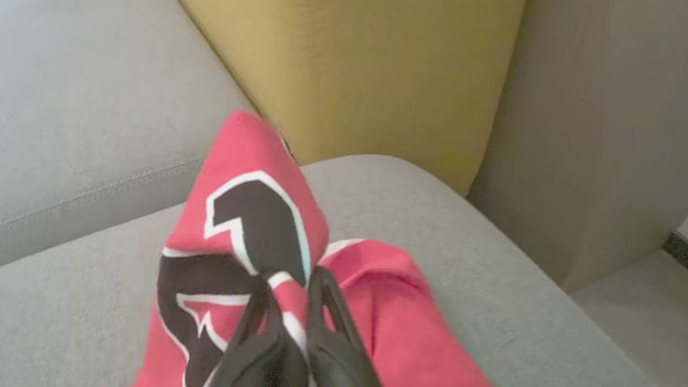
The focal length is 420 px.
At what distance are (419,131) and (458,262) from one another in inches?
11.15

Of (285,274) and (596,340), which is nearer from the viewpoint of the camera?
(285,274)

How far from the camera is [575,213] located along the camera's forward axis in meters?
0.596

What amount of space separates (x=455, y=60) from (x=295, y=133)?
211 mm

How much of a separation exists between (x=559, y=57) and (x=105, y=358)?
22.78 inches

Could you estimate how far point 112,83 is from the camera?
59.7 cm

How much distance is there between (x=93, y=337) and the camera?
262 mm

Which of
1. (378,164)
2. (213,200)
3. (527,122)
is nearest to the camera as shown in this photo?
(213,200)

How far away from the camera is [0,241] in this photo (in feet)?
1.386

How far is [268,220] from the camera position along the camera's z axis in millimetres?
95

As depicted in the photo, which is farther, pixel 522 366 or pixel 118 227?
pixel 118 227

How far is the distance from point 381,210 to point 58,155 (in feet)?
1.314

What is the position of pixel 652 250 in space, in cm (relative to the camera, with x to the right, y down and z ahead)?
(52.2, 9.9, 75.4)

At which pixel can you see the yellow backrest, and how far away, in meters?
(341, 20), 0.449 meters

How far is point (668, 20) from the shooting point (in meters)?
0.439

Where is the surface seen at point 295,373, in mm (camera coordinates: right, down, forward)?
(-9, 35, 76)

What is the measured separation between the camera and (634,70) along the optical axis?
48.2 centimetres

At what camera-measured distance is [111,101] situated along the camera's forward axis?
558 millimetres
